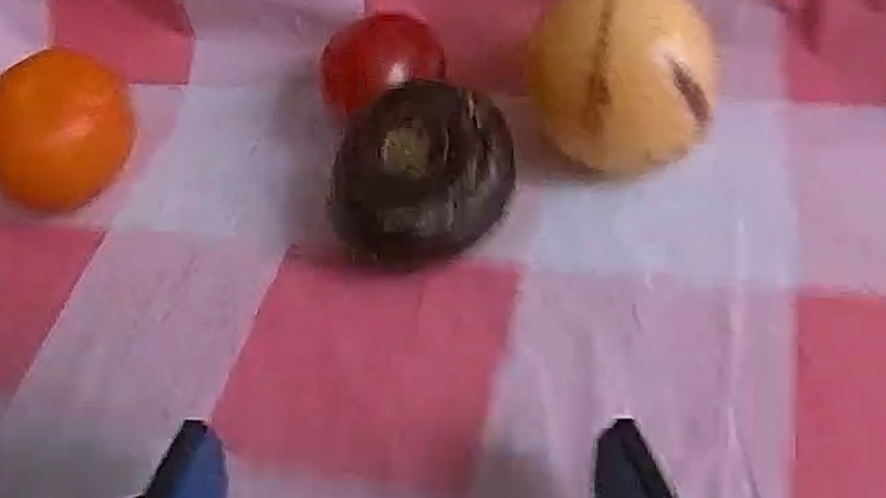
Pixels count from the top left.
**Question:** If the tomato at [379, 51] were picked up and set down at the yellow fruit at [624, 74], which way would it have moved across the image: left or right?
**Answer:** right

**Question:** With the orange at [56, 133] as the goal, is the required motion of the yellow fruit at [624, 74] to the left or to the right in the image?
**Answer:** left

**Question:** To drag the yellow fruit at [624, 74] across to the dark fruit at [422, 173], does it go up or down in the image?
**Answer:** down

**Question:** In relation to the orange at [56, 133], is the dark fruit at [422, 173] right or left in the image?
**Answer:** right

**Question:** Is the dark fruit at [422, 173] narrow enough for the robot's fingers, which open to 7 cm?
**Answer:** yep

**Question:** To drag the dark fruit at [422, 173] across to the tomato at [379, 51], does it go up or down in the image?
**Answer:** up

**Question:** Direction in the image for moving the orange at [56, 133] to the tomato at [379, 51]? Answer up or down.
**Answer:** up

